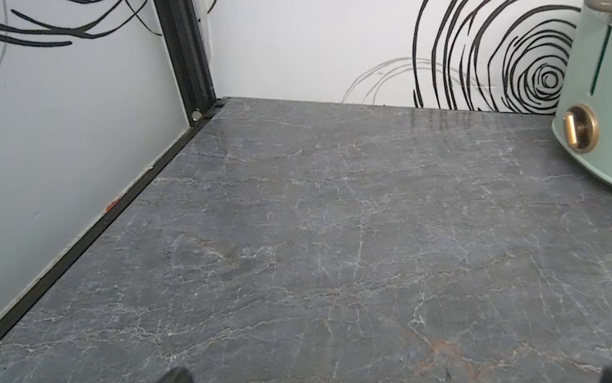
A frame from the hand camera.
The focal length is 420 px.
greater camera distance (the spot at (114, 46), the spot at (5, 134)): the spot at (114, 46)
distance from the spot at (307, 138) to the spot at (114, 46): 207 mm
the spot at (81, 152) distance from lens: 431 mm
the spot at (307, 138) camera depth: 438 mm
